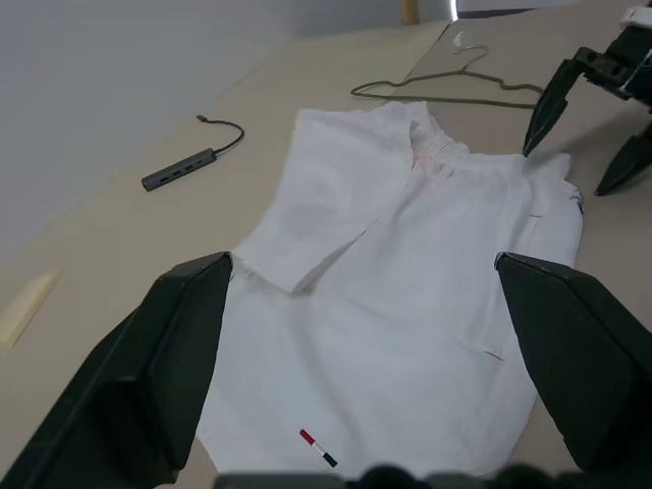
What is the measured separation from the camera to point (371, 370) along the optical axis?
27.1 cm

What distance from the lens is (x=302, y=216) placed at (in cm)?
41.9

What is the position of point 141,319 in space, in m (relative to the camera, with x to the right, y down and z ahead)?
(-0.031, 0.013, 0.068)

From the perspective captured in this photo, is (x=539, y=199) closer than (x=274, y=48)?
Yes

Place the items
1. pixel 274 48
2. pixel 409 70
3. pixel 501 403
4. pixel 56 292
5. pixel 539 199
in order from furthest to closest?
pixel 274 48
pixel 409 70
pixel 56 292
pixel 539 199
pixel 501 403

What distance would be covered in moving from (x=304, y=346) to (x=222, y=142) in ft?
1.523

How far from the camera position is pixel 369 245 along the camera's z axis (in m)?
0.358

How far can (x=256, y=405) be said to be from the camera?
0.287 meters

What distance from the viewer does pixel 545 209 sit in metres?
0.316

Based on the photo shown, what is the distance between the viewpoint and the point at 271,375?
299mm

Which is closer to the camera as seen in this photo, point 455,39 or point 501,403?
point 501,403

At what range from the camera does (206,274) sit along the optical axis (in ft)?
0.280

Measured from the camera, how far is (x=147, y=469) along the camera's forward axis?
66 mm

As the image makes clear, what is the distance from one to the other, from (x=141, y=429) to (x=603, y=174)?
39.9cm

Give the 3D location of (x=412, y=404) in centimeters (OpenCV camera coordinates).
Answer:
(5.4, 9.9, 24.7)

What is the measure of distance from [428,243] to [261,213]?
21.6 cm

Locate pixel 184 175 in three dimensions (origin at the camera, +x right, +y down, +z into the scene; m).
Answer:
(-0.213, -0.105, 0.611)

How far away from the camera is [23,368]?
1.328 ft

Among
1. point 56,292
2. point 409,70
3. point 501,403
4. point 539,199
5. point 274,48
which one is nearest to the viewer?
point 501,403

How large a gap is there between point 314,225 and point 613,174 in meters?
0.258

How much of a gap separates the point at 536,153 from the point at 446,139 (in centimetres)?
9.2

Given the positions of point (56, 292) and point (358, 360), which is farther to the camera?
point (56, 292)

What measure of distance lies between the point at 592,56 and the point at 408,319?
0.259 metres
